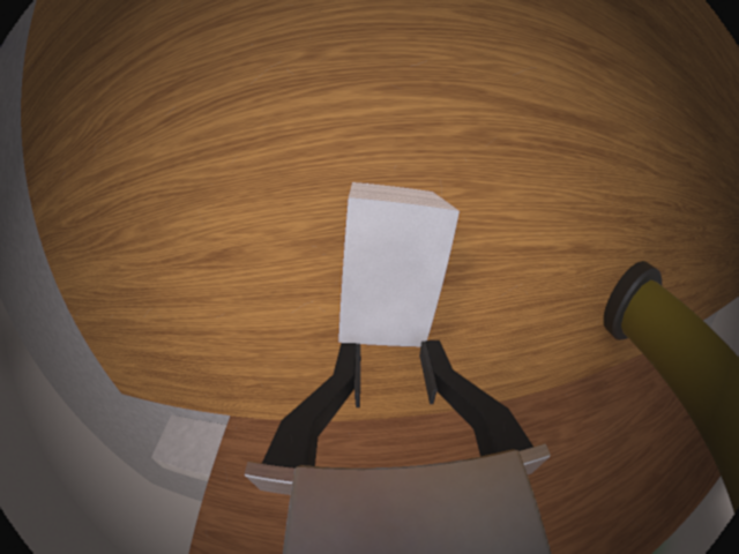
From where this photo was taken, how far away is the spot at (x=469, y=440)? I need it in inches. Number only. 19.8
From where this photo was taken, how far away is the spot at (x=387, y=13)? I need it in inches. Number only. 4.0
From where this photo was taken, how far away is the block at (x=393, y=263)? I need it in inches. Number only. 4.8
From where this photo was taken, how far away is the spot at (x=232, y=147)? I need it in inches. Number only. 5.3
From where this photo was taken, how far away is the spot at (x=570, y=264)? I need it in inches. Number only. 7.0
From where this photo was taken, how far away is the spot at (x=529, y=81)? I need it in inches. Number only. 4.6
I'd like the distance from the camera to the spot at (x=346, y=6). I need it in inches. Number only. 3.8
